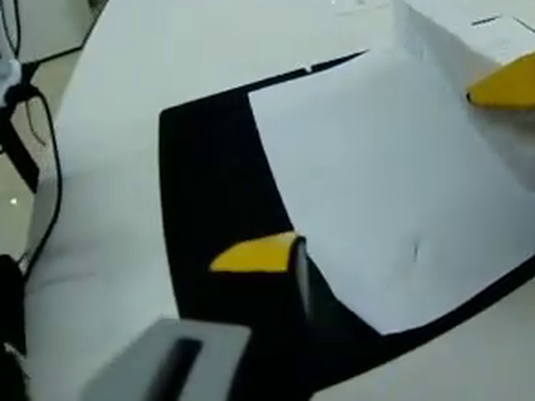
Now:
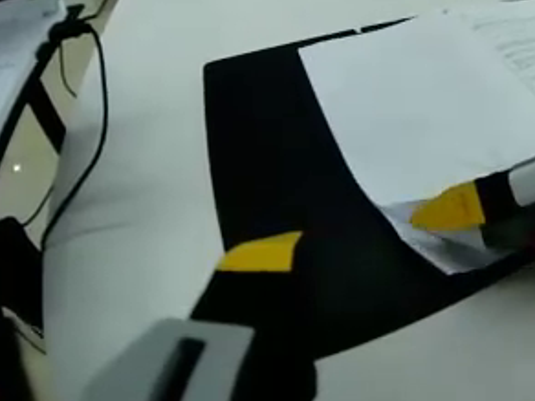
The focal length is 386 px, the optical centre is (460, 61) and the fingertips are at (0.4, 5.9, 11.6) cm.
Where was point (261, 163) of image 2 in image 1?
[209, 215]
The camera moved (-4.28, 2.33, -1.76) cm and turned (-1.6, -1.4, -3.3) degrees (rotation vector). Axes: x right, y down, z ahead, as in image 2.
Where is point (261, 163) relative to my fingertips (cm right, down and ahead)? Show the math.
In image 1: (209, 215)
Lens distortion: too large to triangulate
Depth by eye: about 26.6 cm
Right of the camera: about -15.7 cm
Down from the camera: about 8.0 cm
From the fingertips = (right, down, depth) - fingertips = (-15.7, 8.0, 26.6) - (0.4, 5.9, 11.6) = (-16.1, 2.1, 15.0) cm
If I closed now, would that point be between the fingertips? no
